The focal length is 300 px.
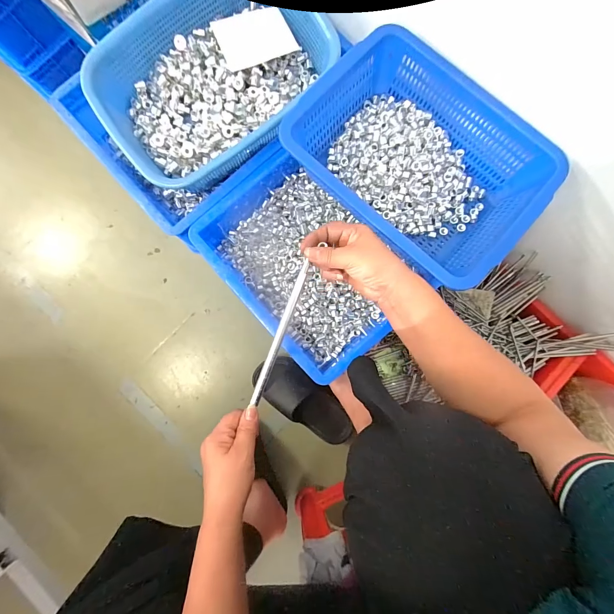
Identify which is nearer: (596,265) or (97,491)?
(596,265)

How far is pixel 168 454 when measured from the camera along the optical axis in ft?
2.366

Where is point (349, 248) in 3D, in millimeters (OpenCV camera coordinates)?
(49, -67, 349)

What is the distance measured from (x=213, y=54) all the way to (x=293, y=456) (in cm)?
79.0

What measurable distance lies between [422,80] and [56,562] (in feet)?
3.847

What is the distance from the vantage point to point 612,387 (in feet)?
1.997

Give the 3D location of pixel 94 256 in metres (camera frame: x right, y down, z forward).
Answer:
(-0.543, -0.129, 0.774)

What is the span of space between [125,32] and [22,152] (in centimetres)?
60.3

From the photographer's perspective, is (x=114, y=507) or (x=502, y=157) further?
(x=114, y=507)

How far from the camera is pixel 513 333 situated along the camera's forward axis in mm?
611

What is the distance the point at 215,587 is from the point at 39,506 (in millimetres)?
704

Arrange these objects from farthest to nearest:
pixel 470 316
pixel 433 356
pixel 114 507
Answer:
1. pixel 114 507
2. pixel 470 316
3. pixel 433 356

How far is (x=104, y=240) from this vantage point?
780 millimetres

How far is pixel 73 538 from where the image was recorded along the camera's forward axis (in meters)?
0.692

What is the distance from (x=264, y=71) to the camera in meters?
0.477

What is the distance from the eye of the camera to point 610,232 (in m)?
0.418

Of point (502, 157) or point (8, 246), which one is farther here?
point (8, 246)

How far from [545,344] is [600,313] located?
0.105 m

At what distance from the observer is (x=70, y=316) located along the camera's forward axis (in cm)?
76.0

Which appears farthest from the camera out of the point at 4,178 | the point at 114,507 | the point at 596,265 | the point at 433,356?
the point at 4,178

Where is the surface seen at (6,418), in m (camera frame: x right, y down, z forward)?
(-0.749, 0.277, 0.756)

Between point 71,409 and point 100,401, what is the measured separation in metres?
0.075

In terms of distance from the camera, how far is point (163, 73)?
1.589 feet
